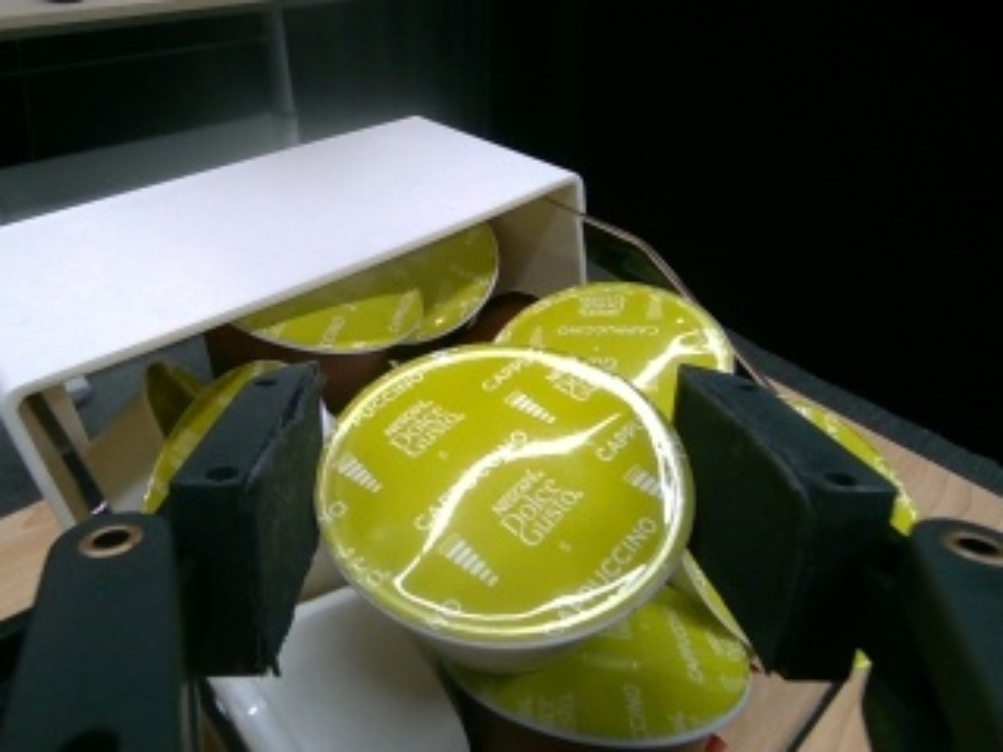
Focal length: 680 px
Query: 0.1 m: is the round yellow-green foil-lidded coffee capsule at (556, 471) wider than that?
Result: nope
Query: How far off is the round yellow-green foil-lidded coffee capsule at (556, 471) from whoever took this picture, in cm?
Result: Around 8.6 cm.
